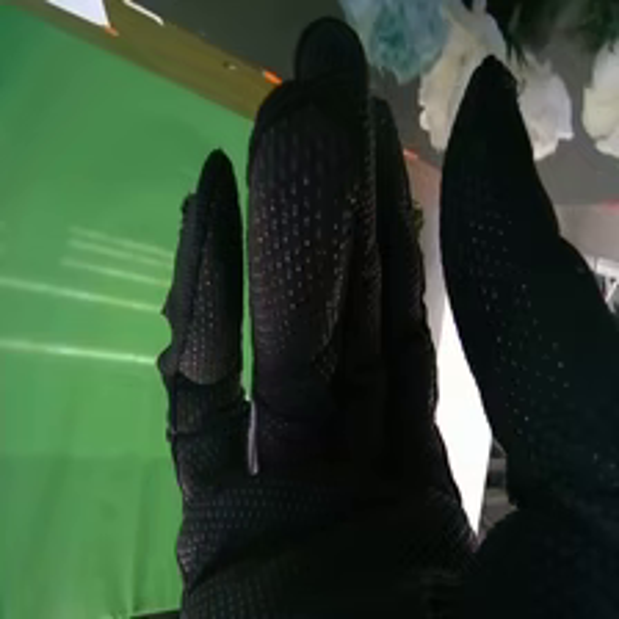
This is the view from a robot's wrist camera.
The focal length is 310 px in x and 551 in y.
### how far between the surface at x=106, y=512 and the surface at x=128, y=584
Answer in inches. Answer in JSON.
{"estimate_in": 7}

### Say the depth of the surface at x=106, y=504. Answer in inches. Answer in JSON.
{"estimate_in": 45}

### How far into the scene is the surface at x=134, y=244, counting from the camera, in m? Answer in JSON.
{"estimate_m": 1.08}

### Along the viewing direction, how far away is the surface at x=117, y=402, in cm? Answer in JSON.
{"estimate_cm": 112}

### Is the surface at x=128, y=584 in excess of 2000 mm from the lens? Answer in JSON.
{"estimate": false}

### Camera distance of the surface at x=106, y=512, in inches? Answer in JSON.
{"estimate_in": 45}

